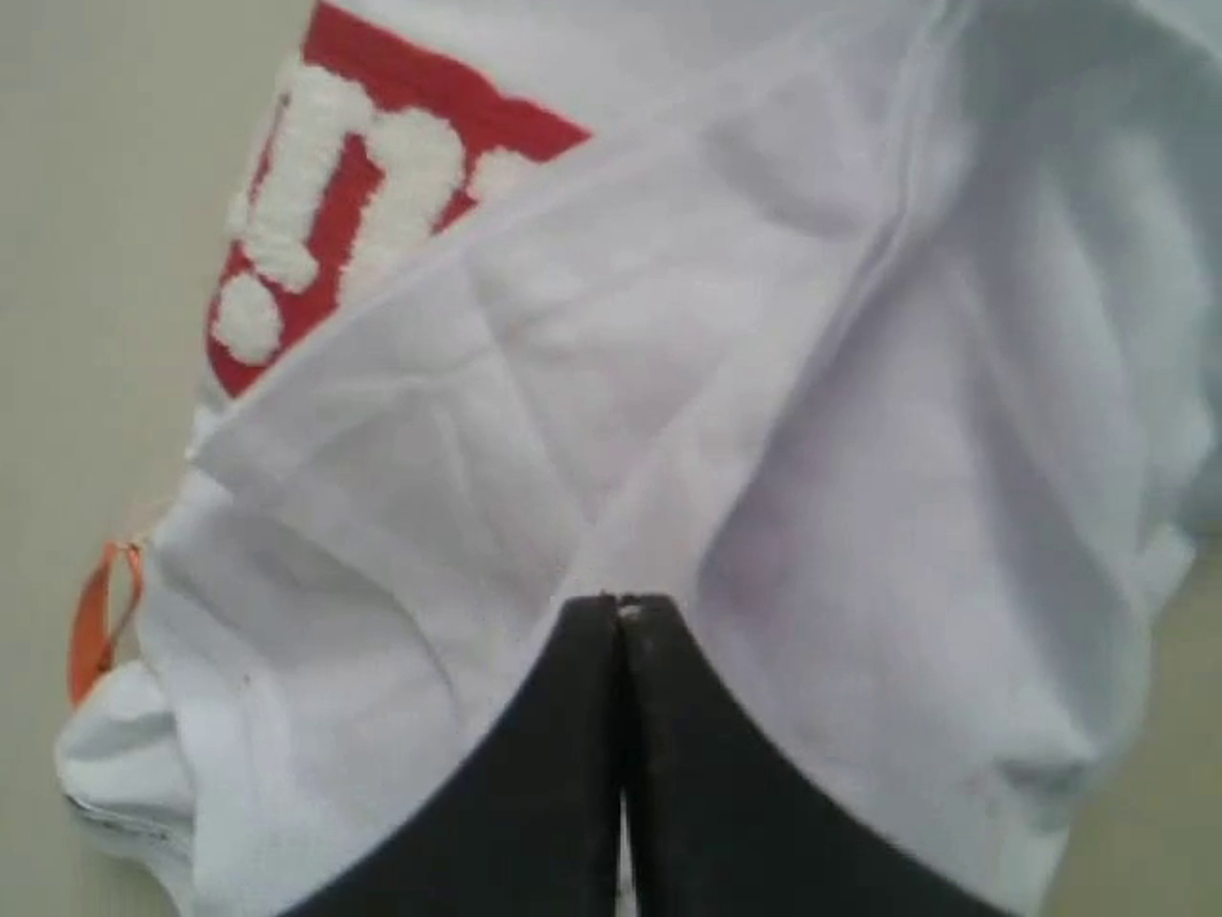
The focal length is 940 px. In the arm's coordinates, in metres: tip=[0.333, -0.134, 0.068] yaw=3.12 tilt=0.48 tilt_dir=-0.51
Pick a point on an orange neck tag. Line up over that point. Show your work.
Orange neck tag: at (90, 654)
Going straight down, the gripper lands at: (759, 542)
Gap right in the image ≈ -0.222 m
Gap up in the image ≈ -0.070 m
Image right, in the arm's axes = (cos(yaw), sin(yaw)) = (cos(3.12), sin(3.12)) = (-1.000, 0.022)
Image up, in the arm's axes = (-sin(yaw), cos(yaw)) = (-0.022, -1.000)
Move = gap right · image right + gap up · image up = -0.222 · (-1.000, 0.022) + (-0.070) · (-0.022, -1.000) = (0.224, 0.065) m
New position = tip + move = (0.333, -0.134) + (0.224, 0.065) = (0.557, -0.069) m
Distance to move = √(0.224² + 0.065²) = 0.233 m
Lined up before moving (within 0.02 m)? 0.233 ≥ 0.02, so no
